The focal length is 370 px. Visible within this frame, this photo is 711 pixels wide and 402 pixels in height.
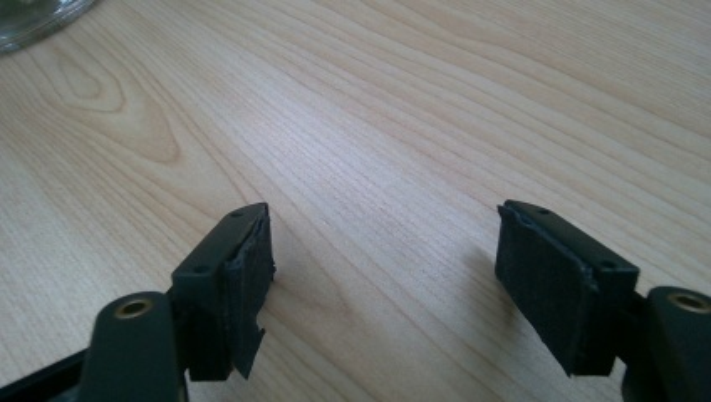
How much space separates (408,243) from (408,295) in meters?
0.016

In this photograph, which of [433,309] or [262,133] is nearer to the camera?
[433,309]

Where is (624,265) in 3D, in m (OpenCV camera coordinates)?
(0.046, 0.011, 0.061)

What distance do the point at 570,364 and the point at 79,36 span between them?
21.6 centimetres

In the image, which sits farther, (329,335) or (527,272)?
(329,335)

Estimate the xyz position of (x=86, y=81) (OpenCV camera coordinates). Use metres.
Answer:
(-0.110, -0.049, 0.147)

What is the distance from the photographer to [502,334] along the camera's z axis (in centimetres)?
10.1

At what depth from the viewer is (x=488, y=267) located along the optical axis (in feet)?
0.362

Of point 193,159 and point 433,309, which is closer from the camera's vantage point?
point 433,309

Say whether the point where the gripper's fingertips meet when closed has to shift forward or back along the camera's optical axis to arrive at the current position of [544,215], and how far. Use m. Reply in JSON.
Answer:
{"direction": "back", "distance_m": 0.031}

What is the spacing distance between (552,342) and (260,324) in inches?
2.85

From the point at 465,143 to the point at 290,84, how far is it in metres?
0.073

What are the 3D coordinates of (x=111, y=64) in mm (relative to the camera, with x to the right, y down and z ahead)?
(-103, -58, 153)

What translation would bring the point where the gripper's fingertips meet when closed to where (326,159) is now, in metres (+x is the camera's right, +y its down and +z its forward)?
(-0.019, -0.021, 0.016)

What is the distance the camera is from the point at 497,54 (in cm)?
15.7

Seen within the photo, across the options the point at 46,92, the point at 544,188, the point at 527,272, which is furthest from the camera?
the point at 46,92

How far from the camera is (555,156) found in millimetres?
130

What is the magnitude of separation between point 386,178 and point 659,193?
3.66 inches

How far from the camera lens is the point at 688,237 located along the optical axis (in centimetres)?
11.5

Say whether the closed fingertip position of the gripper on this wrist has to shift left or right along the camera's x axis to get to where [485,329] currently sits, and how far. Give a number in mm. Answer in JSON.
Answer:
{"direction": "right", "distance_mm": 28}

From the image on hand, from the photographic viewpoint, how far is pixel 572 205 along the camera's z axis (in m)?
0.121

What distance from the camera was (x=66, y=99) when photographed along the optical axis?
14.2cm

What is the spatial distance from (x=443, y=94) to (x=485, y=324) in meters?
0.088

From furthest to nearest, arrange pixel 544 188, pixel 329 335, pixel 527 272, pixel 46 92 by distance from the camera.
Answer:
pixel 46 92 > pixel 544 188 > pixel 329 335 > pixel 527 272

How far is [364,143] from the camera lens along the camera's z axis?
0.132 metres

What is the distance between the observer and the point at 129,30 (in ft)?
0.539

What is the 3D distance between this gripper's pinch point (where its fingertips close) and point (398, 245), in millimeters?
9
